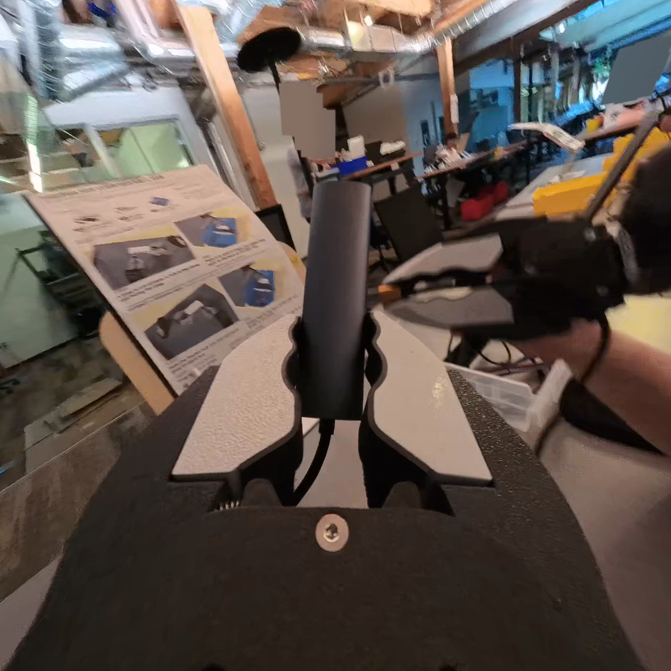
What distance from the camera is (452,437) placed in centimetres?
7.1

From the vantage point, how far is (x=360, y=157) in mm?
2299

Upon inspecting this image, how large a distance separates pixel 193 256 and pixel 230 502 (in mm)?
470

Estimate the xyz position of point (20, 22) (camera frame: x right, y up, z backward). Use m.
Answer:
(-2.052, 2.043, -1.835)

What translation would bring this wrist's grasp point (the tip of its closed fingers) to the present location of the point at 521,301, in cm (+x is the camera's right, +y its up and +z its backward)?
(13.1, 1.5, -5.2)

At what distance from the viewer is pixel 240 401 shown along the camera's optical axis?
80mm

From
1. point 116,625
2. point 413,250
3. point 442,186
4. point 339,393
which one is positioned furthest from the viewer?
point 442,186

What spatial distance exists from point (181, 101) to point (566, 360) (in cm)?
475.2

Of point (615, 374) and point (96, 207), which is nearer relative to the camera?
point (615, 374)

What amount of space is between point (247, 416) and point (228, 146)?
212.56 inches

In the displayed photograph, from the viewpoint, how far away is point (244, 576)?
44mm

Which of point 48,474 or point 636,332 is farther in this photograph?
point 48,474

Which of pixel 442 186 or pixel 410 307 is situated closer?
pixel 410 307

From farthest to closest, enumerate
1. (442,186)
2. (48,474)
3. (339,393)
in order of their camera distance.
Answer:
(442,186), (48,474), (339,393)

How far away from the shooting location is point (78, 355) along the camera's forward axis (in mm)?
4620

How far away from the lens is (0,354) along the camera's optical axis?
495.5 cm

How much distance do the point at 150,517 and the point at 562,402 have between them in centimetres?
53.8

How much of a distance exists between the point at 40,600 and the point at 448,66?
7.069 meters

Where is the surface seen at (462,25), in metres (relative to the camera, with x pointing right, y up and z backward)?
(1.922, 4.687, -4.259)

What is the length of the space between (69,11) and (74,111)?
850mm

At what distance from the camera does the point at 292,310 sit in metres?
0.527

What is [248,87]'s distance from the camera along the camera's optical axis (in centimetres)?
451.0

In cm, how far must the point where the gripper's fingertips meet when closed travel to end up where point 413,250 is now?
151.7

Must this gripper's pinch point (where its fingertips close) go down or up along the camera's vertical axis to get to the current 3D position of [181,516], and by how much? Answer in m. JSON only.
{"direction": "down", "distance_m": 0.044}

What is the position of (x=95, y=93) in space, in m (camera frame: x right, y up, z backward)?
(-2.457, 2.475, -2.879)

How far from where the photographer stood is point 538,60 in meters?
4.791

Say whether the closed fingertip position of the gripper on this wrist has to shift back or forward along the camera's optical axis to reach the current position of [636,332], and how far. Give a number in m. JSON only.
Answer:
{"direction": "forward", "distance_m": 0.383}
